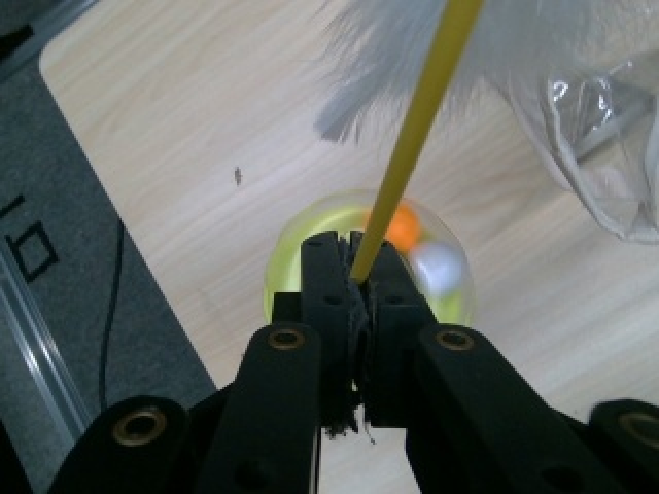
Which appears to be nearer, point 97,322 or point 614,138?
point 614,138

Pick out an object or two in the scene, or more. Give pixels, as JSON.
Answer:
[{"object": "yellow stem", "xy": [408, 134]}, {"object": "yellow dish", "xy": [287, 262]}]

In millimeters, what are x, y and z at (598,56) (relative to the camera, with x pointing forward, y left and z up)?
(346, -202, 143)

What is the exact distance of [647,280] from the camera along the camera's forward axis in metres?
0.336

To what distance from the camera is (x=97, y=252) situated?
109.2 centimetres

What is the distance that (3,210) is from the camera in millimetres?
1135

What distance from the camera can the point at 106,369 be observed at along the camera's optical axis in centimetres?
108.0

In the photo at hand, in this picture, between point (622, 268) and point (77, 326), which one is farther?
point (77, 326)

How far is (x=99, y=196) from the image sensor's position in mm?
1097

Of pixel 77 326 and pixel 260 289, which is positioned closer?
pixel 260 289

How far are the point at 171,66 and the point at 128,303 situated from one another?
2.706 feet

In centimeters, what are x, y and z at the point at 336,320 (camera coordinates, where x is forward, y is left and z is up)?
(8.7, -0.1, -1.4)

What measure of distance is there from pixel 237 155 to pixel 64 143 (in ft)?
3.197

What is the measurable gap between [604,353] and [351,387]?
0.320m

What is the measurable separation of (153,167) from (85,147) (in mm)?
74

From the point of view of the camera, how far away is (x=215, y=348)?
37.7cm

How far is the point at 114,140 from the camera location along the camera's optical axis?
39.9 cm

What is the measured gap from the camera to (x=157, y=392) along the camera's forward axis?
3.482ft
